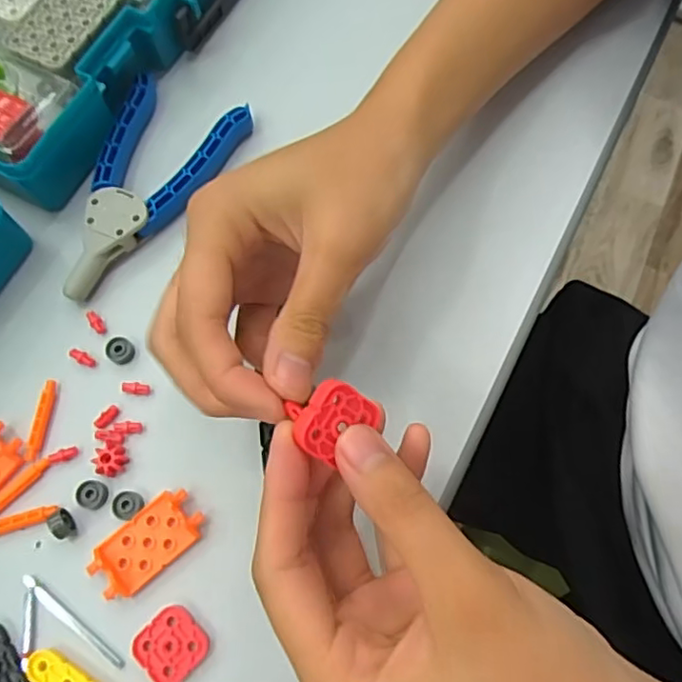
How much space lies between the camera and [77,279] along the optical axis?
0.952 ft

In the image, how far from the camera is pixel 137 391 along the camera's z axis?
0.280 metres

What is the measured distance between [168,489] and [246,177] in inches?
5.64

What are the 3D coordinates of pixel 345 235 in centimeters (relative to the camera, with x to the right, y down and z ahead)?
(0.1, -3.6, 20.6)

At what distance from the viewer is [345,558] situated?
21.3cm

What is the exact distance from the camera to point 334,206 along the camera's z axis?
0.207m

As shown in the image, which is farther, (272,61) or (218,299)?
(272,61)

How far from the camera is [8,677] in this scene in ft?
0.797

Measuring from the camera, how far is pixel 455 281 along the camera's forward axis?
0.986 feet

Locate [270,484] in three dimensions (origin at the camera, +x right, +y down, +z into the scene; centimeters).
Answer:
(-2.2, 4.5, 18.6)

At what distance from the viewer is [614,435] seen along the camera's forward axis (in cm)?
42.0

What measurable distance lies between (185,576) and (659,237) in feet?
3.194

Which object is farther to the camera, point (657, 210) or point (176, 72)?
point (657, 210)

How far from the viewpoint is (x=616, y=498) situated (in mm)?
427

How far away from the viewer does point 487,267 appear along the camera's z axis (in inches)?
11.96

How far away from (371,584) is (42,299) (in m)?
0.211

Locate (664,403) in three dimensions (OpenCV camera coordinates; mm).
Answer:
(185, 36, 342)

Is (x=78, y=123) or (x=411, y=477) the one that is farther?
(x=78, y=123)

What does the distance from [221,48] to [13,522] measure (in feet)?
0.902

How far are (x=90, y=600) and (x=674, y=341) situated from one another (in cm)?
32.3

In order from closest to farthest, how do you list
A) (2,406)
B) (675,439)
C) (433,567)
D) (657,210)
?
(433,567)
(2,406)
(675,439)
(657,210)

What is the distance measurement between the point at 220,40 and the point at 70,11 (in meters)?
0.081

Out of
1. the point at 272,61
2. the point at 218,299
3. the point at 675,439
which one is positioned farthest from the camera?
the point at 272,61
